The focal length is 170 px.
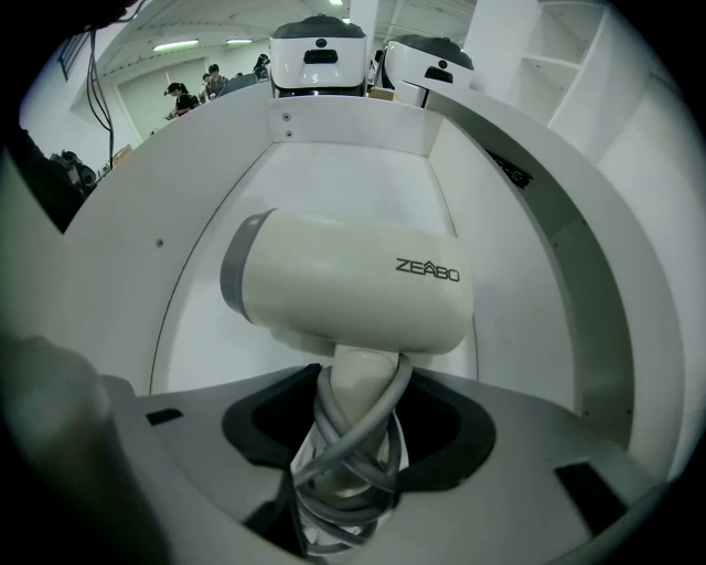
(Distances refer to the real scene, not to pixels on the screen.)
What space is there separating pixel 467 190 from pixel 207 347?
11.23 inches

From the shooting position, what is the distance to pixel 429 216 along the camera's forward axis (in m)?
0.18

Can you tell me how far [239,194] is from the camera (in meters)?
0.18

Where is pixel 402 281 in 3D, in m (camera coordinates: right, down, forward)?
(0.020, 0.000, 0.071)

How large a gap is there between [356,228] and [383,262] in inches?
0.84

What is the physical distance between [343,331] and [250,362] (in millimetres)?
90

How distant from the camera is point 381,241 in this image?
7.5cm

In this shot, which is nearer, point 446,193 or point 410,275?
point 410,275

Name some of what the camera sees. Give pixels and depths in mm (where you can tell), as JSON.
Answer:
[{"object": "wound grey cord", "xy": [331, 424]}, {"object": "cream ZEABO hair dryer", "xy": [348, 280], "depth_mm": 71}]

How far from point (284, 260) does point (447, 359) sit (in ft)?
0.46

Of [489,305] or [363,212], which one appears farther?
[363,212]

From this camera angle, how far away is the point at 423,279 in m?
0.07

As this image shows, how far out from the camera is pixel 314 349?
0.12 m

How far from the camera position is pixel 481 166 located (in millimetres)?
111

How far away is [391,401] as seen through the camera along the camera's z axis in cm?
7.0

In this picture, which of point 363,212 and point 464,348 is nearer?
point 464,348

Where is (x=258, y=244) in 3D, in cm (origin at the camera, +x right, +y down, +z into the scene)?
(-4.8, -1.8, 7.5)

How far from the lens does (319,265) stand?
7.2 centimetres
